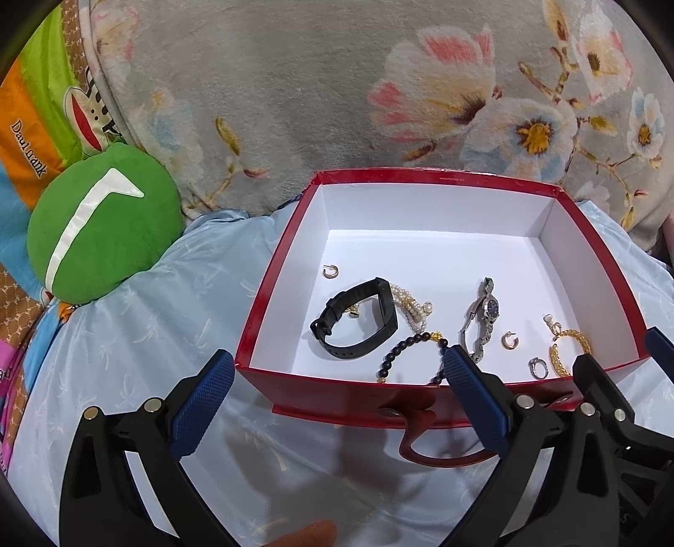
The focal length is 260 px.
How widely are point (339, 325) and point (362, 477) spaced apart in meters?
0.14

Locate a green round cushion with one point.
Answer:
(101, 227)

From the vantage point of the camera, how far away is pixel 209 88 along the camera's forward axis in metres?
0.27

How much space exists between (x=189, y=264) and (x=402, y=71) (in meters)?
0.40

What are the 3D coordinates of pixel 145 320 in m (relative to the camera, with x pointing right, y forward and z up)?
(-0.260, 0.278, -0.065)

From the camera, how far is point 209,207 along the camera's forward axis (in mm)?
452

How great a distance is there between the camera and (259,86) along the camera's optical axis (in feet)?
0.90

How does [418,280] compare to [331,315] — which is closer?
[331,315]

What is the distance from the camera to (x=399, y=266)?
0.960 feet

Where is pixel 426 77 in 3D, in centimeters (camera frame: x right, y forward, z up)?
(11.2, 24.4, 24.6)

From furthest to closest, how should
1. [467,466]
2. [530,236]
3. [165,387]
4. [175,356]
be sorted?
[530,236], [175,356], [165,387], [467,466]

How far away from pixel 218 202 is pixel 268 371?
1.341 feet

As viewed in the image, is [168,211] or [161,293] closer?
[161,293]

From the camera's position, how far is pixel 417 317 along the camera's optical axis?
23.8cm

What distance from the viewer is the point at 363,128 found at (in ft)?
1.05

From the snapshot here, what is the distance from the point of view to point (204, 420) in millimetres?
74

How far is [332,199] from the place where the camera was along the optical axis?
315 millimetres

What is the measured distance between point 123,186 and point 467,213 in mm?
557
